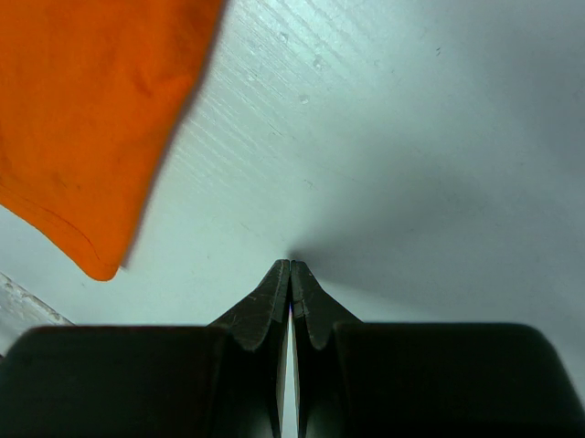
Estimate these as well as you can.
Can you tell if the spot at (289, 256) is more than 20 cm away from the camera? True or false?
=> False
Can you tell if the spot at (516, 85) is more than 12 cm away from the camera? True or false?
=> False
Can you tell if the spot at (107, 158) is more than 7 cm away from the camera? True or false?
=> True
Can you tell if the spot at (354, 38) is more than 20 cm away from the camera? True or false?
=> False
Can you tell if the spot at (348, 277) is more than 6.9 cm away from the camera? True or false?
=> True
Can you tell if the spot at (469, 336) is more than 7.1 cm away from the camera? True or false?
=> False
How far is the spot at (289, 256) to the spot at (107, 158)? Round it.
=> 9 cm
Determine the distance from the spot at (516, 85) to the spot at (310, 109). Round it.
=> 5 cm
